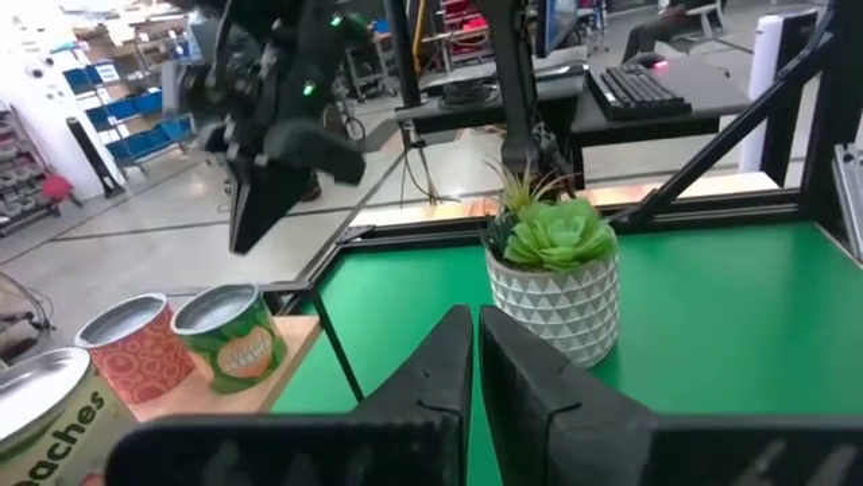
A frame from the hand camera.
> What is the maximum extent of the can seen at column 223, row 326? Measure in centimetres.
8.0 centimeters
